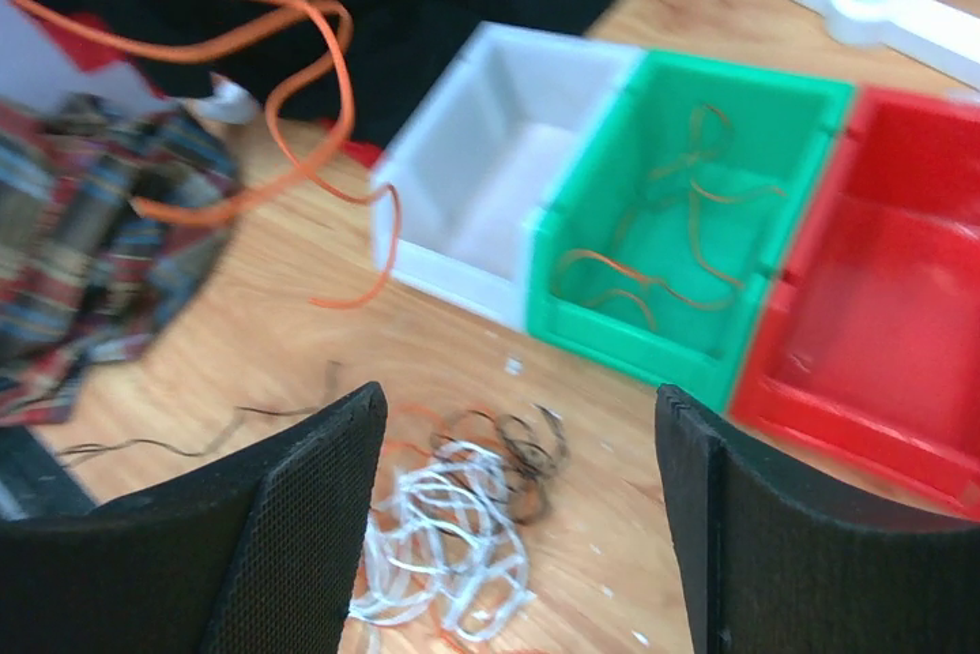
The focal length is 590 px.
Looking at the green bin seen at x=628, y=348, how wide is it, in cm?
I'd estimate 12.0 cm.
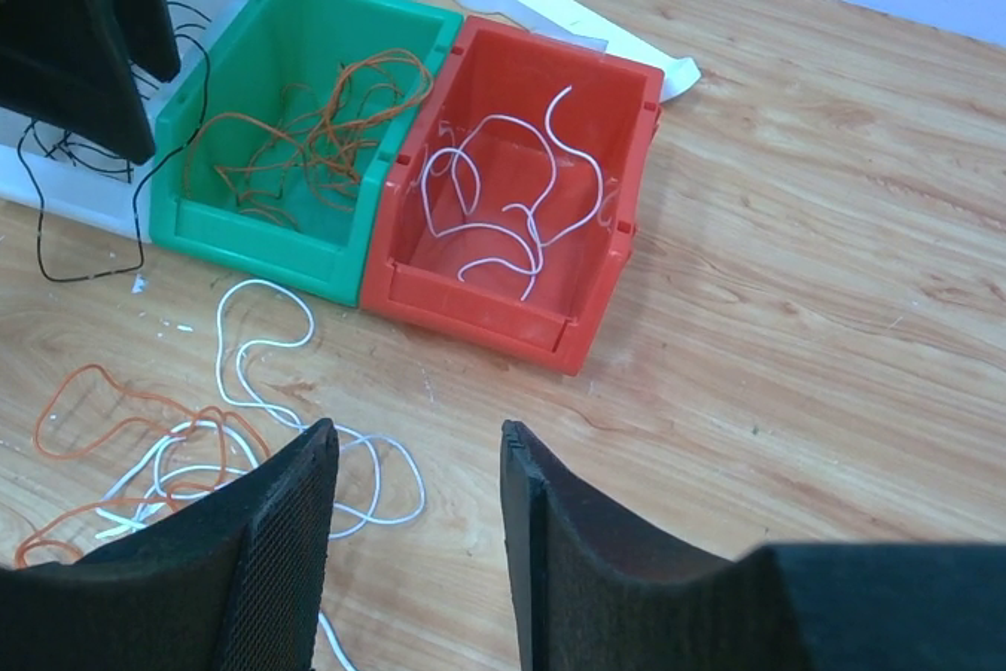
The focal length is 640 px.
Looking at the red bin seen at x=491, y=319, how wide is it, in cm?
I'd estimate 12.1 cm.
